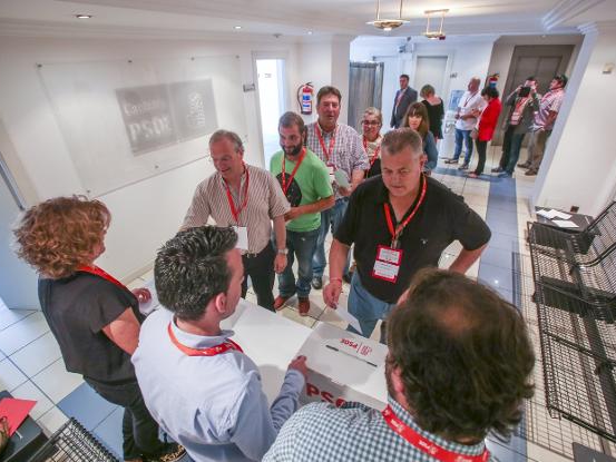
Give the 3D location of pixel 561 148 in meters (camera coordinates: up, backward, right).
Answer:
(1.14, -4.18, 3.52)

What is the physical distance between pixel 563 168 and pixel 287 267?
4.24 m

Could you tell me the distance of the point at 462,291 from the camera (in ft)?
2.08

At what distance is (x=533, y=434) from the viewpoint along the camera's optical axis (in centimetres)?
198

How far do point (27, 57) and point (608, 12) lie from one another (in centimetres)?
514

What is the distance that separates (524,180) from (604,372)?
4928mm

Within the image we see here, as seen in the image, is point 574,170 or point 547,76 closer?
point 574,170

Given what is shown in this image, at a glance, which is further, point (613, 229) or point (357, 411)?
point (613, 229)

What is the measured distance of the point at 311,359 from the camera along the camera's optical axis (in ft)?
4.48

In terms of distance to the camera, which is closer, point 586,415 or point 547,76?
point 586,415

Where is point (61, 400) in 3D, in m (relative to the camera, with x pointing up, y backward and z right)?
(-1.26, -2.31, -1.84)

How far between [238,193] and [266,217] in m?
0.25

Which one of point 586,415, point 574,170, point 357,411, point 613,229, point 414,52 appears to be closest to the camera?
point 357,411

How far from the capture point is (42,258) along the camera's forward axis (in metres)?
1.17

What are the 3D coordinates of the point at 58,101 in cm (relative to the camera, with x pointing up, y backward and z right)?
(115, -274, -221)

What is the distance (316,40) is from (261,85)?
10.9ft

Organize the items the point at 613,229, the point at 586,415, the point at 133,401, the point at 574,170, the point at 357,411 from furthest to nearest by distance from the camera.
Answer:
the point at 574,170 > the point at 613,229 > the point at 586,415 > the point at 133,401 > the point at 357,411

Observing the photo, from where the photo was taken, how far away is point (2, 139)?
2437 millimetres

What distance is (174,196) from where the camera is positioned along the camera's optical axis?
4.02m

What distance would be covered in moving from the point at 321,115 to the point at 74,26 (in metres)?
2.22

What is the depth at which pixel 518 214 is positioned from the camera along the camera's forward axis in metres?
4.81

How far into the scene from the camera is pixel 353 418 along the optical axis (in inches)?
29.4

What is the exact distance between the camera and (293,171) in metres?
2.41
